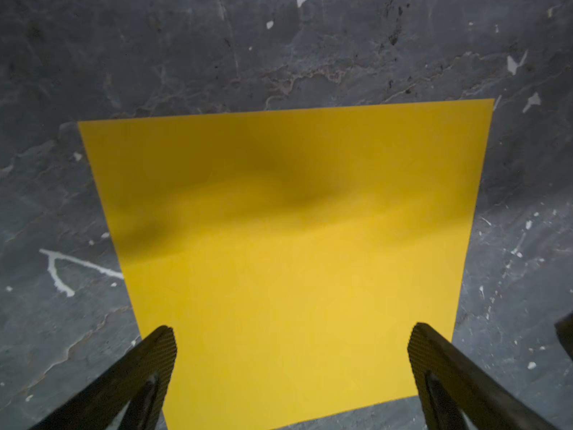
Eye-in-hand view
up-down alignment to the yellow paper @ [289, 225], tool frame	up 2.1 centimetres
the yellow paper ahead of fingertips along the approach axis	4.7 centimetres
